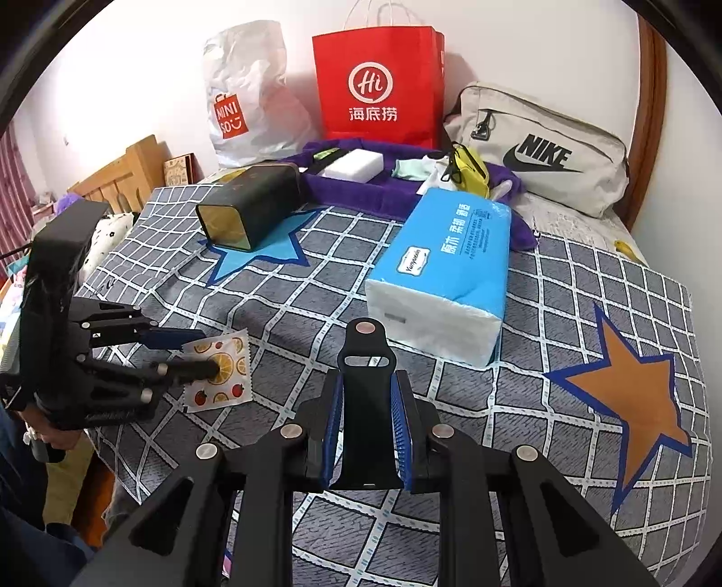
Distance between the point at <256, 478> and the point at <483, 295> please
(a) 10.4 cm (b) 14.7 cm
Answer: (b) 14.7 cm
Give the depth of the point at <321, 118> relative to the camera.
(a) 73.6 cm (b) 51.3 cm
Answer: (b) 51.3 cm
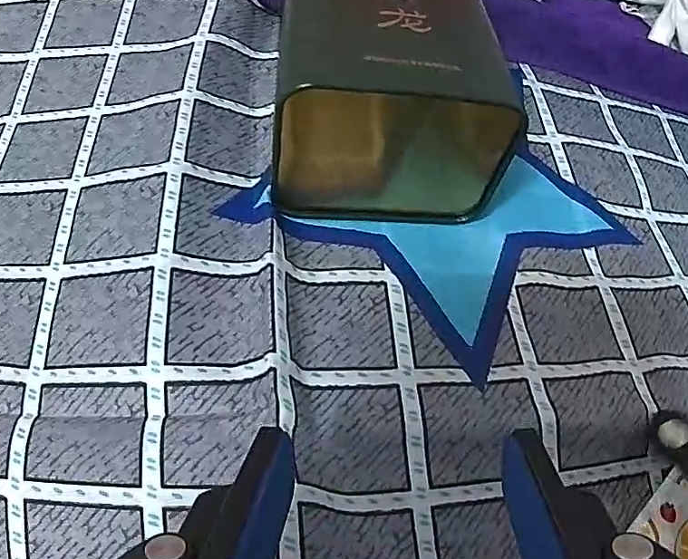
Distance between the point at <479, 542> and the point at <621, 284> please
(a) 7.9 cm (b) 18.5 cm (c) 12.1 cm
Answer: (c) 12.1 cm
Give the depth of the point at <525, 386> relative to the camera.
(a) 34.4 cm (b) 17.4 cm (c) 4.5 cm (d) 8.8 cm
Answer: (b) 17.4 cm
